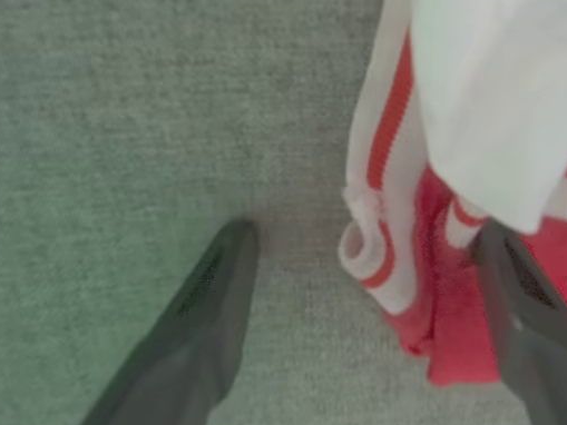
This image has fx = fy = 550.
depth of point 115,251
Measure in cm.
Around 10.7 cm.
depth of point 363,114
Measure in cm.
Around 9.5 cm.
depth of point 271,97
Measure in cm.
Around 9.4 cm.
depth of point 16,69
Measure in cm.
Around 9.2 cm.
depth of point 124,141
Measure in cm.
Around 9.7 cm.
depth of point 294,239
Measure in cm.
Around 10.7 cm.
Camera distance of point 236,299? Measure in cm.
Around 9.1 cm.
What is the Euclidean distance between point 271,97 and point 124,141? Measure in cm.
Around 2.6 cm.
